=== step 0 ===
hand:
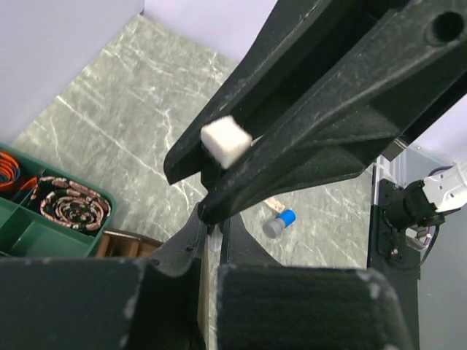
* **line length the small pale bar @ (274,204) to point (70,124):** 41.9 centimetres
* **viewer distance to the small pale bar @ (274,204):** 57.4 centimetres
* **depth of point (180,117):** 61.3 centimetres
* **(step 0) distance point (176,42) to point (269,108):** 70.7 centimetres
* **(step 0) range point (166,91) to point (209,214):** 60.2 centimetres
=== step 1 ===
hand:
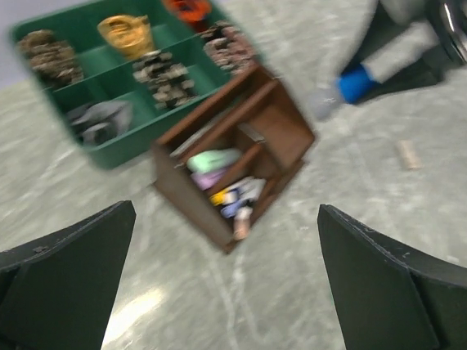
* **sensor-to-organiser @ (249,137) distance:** 39.7 centimetres
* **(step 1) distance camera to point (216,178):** 37.2 centimetres
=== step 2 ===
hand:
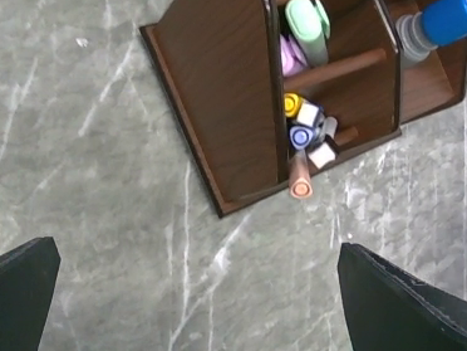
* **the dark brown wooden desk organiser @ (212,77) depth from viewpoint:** 30.1 centimetres
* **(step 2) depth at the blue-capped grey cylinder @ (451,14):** 30.0 centimetres
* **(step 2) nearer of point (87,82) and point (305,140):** point (305,140)
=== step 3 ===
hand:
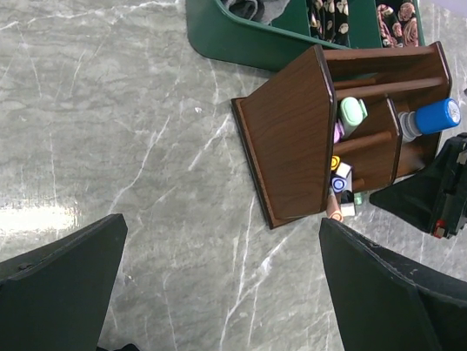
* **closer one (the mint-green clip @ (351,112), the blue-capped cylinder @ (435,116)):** the mint-green clip
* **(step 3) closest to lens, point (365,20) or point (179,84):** point (179,84)
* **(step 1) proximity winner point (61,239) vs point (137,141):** point (61,239)
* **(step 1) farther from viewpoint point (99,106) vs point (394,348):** point (99,106)
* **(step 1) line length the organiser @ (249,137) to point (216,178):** 6.8 centimetres
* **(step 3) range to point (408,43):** 45.1 centimetres
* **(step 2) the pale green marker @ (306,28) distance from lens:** 24.8 centimetres
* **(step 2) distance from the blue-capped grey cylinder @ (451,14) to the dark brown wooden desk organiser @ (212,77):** 14.7 centimetres
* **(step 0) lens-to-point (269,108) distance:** 9.9 centimetres
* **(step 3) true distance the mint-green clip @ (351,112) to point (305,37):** 11.0 centimetres
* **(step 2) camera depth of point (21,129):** 30.8 centimetres
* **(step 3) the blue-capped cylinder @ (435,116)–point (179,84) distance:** 25.5 centimetres
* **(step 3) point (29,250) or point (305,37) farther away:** point (305,37)
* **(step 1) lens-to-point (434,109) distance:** 62.5 centimetres
